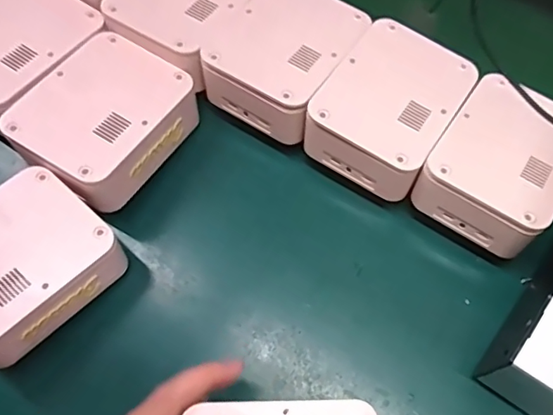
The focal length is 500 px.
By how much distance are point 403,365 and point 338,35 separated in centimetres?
27.3

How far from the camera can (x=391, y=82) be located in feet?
1.34

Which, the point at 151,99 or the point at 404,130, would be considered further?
the point at 151,99

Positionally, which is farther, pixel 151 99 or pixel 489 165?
pixel 151 99

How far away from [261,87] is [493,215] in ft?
0.65

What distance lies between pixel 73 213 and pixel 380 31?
28.4 centimetres

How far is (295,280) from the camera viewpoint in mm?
400

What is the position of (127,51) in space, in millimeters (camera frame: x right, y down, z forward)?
(-121, -124, 449)

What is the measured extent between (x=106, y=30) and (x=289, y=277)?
0.26 meters

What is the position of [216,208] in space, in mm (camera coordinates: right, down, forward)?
(-49, 3, 430)

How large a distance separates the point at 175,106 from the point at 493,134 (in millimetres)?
250

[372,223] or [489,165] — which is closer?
[489,165]

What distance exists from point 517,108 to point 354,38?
14.3 centimetres

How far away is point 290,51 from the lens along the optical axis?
423 millimetres

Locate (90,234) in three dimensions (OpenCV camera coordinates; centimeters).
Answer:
(-13.4, 2.2, 37.7)

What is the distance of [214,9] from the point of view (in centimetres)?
45.4

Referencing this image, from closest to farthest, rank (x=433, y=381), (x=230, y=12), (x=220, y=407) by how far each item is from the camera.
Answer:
(x=220, y=407) → (x=433, y=381) → (x=230, y=12)

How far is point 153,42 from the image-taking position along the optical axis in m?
0.44

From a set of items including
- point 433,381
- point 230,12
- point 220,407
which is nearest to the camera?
point 220,407

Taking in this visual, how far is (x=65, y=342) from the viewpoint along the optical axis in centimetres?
39.8

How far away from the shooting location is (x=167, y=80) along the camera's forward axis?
16.98 inches

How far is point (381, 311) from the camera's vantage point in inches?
15.06

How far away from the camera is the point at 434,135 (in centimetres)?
38.0
